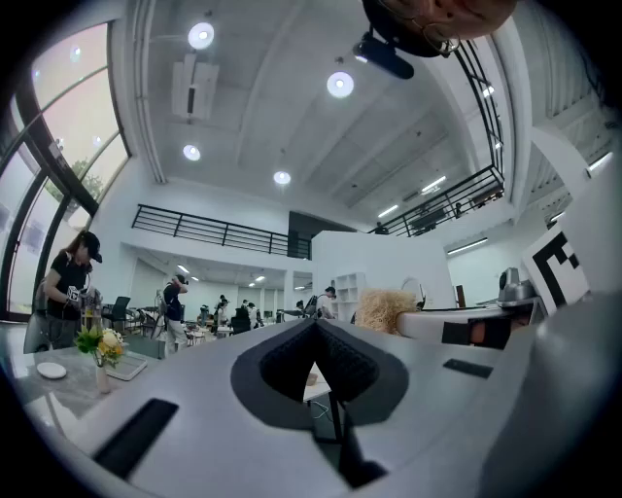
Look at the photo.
pixel column 272, row 198 further from lens than pixel column 416, row 260
Answer in JSON.
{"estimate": true}
Please compute the straight-line distance between pixel column 183, row 266 and pixel column 430, row 262. Give it in centimeters. Answer in JSON.
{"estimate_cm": 658}
In this picture, how far from the camera is pixel column 183, row 266 (centimeters)? Answer in JSON.
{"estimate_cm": 395}
Could you estimate how far pixel column 214, row 284 is from the camera (centimeters)? Answer in JSON.
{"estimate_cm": 516}
Pixel column 416, row 260 and pixel column 331, row 154: distance (centimeters)? Answer in JSON.
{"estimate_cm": 427}
How far off is pixel column 430, row 262 from whoever took this picture (centimeters)? Answer in JSON.
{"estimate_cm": 208}
How far apart, point to point, are pixel column 214, row 284 and pixel column 353, row 306 (centimeters)? Answer in JSON.
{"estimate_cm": 529}
How far is pixel column 353, row 306 from where the picture was taken (centimeters)? Answer in JSON.
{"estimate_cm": 314}
